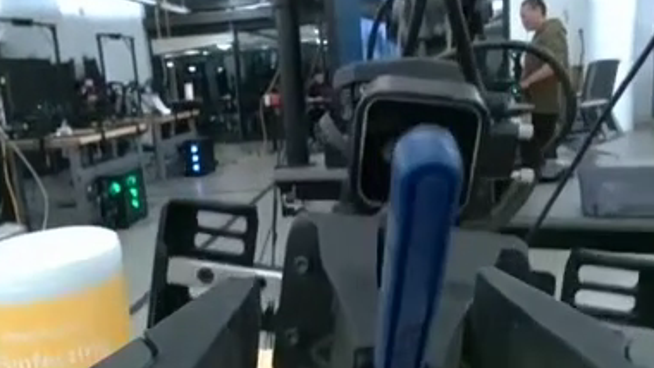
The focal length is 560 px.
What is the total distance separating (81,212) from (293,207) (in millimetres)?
3764

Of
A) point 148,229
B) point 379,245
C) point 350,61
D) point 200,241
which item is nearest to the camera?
point 379,245

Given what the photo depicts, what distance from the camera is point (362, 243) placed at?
0.576 feet

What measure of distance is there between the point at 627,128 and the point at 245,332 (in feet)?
20.41

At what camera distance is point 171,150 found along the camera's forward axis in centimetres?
564.7

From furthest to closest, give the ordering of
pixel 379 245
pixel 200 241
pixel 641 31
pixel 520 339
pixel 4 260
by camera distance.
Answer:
pixel 641 31, pixel 4 260, pixel 200 241, pixel 379 245, pixel 520 339

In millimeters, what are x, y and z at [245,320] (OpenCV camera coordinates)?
(-13, 22, 88)

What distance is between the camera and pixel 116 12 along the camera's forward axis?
5.49m

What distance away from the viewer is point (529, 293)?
9.4 centimetres

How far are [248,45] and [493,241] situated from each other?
573.5 cm

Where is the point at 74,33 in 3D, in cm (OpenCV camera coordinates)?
(-246.8, -147.1, 537.3)

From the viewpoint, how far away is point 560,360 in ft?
0.25

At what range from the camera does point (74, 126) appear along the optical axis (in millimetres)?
4730

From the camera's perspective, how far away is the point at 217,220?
219mm

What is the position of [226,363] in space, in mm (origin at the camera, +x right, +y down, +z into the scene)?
(-14, 25, 78)

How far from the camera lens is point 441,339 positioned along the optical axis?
0.419 feet

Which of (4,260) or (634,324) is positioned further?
(4,260)

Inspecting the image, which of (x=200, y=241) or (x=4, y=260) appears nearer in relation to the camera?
(x=200, y=241)

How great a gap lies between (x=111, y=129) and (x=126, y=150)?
16.65 inches

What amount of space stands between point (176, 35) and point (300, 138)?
15.997 ft

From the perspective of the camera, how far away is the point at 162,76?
5.60 metres

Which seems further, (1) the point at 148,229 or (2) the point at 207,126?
(2) the point at 207,126

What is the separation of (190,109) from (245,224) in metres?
5.69
